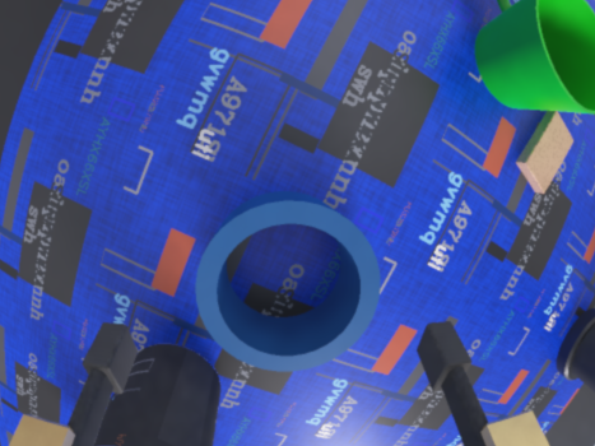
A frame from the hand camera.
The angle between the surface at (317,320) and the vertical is 0 deg.
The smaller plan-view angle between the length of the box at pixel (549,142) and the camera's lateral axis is 50 deg.
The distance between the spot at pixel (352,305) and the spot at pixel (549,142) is 0.208 meters.
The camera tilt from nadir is 13 deg.
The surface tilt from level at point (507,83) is 84 deg.
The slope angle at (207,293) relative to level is 0 deg.
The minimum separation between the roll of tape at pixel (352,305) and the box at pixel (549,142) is 0.148 meters.
